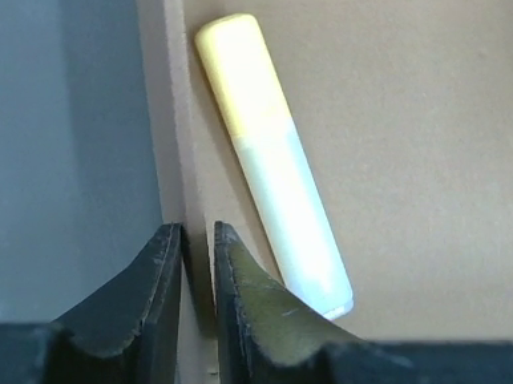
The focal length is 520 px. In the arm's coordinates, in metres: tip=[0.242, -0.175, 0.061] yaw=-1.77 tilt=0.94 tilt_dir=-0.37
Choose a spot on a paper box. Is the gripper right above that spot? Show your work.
Paper box: at (429, 0)
Where the gripper would land: (196, 237)
Gap right in the image ~ 0.110 m
Gap up in the image ~ 0.094 m
Image right, in the arm's axes = (cos(yaw), sin(yaw)) = (cos(-1.77), sin(-1.77)) = (-0.198, -0.980)
Image up, in the arm's axes = (-sin(yaw), cos(yaw)) = (0.980, -0.198)
Move = gap right * image right + gap up * image up = 0.110 * (-0.198, -0.980) + 0.094 * (0.980, -0.198) = (0.070, -0.126) m
New position = tip + move = (0.242, -0.175) + (0.070, -0.126) = (0.312, -0.301) m
Distance to move = sqrt(0.070**2 + (-0.126)**2) = 0.144 m
Lined up (within 0.02 m)? 0.144 >= 0.02, so no
